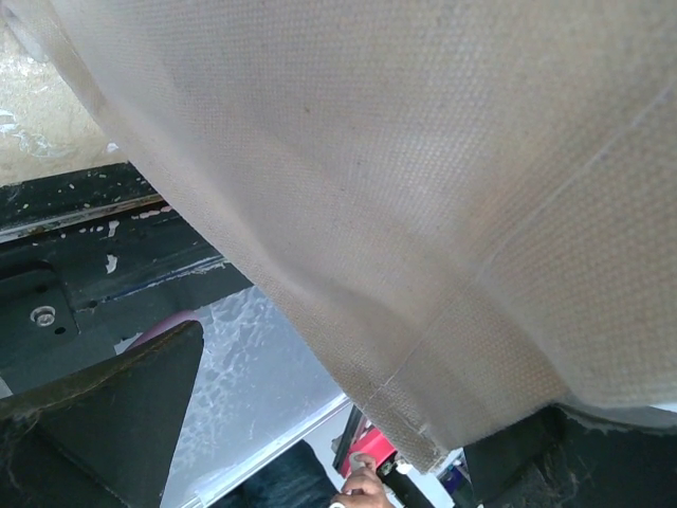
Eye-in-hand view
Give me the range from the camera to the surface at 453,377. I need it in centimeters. 9.2
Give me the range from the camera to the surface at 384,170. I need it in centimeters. 8.1
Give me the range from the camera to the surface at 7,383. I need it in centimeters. 27.5
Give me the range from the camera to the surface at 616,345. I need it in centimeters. 6.0
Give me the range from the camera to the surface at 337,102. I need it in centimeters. 7.8
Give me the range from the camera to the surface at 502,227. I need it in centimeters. 6.9
